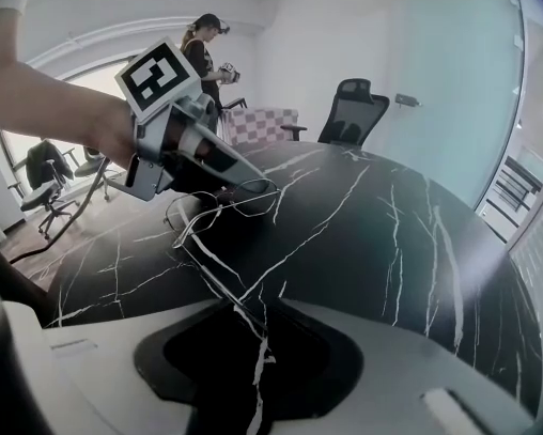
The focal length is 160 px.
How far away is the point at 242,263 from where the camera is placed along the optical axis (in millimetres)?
143

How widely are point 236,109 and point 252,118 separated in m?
0.14

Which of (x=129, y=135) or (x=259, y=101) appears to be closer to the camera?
(x=129, y=135)

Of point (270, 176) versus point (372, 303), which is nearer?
point (372, 303)

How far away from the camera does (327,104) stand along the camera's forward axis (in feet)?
5.05

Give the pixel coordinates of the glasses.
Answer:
(222, 205)

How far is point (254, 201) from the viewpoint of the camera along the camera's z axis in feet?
0.73

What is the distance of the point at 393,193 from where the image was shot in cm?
26.6

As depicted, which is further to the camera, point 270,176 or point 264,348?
point 270,176

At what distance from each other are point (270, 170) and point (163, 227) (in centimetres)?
21.9

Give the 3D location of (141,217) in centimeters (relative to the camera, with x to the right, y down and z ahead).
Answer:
(-18.2, -0.1, 18.5)

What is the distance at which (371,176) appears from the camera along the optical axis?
0.32 m

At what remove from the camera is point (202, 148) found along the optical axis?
139mm

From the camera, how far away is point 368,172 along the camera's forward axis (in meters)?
0.34

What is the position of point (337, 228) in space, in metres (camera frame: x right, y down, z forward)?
(0.078, 0.012, 0.187)

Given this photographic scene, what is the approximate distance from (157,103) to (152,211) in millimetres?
154

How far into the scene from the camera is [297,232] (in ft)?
0.59

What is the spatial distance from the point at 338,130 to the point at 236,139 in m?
0.85
